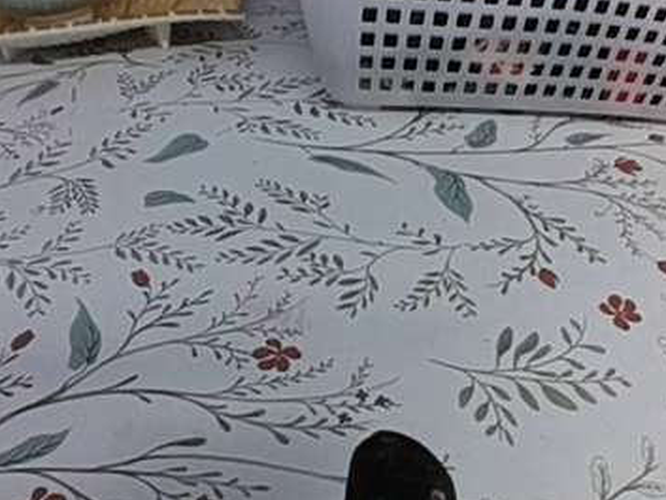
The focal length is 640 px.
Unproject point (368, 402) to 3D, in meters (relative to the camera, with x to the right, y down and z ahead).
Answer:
(0.011, 0.048, 0.197)

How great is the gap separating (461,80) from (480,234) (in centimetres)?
8.7

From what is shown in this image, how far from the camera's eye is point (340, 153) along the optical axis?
0.979 ft

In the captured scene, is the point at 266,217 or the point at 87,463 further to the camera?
the point at 266,217

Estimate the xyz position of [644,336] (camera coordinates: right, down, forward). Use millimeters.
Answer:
(114, 32, 215)

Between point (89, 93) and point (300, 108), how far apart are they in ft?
0.407

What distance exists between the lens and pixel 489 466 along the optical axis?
0.179 m

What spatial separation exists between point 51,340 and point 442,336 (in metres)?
0.137

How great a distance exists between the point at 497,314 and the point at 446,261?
31 mm

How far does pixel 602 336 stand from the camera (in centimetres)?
21.6

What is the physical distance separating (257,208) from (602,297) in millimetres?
144

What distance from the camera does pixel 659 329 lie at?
21.7cm

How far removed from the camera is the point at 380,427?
190 mm

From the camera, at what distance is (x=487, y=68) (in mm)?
292

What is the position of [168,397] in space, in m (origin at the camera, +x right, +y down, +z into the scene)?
(-0.053, 0.047, 0.197)

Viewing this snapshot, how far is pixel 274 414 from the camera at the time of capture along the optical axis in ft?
0.635

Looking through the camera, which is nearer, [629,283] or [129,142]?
[629,283]

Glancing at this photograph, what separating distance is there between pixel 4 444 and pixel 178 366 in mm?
64

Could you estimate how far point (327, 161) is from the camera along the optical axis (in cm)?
29.3

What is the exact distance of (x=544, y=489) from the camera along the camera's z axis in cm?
17.3

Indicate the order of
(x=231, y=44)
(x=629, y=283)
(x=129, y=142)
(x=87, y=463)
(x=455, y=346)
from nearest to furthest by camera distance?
(x=87, y=463), (x=455, y=346), (x=629, y=283), (x=129, y=142), (x=231, y=44)

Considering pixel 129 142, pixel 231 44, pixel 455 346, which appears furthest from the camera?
pixel 231 44

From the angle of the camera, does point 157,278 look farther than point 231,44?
No
